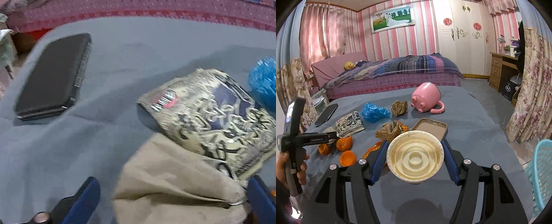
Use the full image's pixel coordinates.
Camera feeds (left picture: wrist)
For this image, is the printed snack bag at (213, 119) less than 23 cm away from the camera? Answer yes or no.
Yes.
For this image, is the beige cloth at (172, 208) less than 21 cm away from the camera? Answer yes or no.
Yes.
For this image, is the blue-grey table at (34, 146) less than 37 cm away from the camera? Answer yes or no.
Yes.
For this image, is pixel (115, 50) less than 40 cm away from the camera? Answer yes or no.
Yes.
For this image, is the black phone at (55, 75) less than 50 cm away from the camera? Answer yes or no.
Yes.
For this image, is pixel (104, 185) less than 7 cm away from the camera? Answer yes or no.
No.
